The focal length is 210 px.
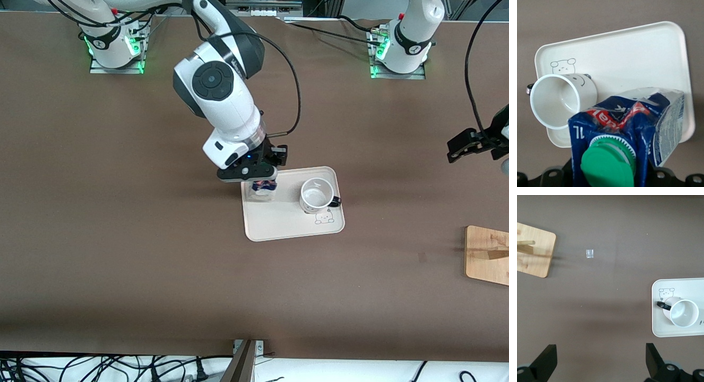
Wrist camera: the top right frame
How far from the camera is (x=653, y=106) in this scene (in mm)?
153

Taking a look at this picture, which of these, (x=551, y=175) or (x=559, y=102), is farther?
(x=559, y=102)

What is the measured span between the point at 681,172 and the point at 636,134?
1.041 ft

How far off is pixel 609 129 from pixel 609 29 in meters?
0.303

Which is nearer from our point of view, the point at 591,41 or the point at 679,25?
the point at 679,25

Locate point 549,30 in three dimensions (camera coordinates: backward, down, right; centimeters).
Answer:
(-43.9, -13.3, -12.9)

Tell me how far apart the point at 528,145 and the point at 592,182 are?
426 mm

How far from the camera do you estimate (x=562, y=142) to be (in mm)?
465

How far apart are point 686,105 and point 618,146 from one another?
0.279 m

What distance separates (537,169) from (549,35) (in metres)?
0.309

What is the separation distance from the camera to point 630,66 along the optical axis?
38.8cm

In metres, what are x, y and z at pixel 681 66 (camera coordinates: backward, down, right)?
(-0.356, -0.049, 0.127)

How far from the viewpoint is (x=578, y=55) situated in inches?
16.62

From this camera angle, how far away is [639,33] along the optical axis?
1.226ft

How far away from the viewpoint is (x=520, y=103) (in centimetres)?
49.1

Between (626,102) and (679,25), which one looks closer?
(626,102)

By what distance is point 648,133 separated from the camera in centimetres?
12.0

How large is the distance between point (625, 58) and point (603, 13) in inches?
3.89

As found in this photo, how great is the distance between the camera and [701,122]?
1.188ft

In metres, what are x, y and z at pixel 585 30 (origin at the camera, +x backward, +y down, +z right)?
(-0.411, -0.126, -0.049)

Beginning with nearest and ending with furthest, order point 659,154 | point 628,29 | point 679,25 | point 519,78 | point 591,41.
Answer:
point 659,154, point 679,25, point 628,29, point 591,41, point 519,78

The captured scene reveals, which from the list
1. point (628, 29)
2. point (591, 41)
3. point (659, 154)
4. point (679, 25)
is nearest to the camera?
point (659, 154)

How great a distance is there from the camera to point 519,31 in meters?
0.465
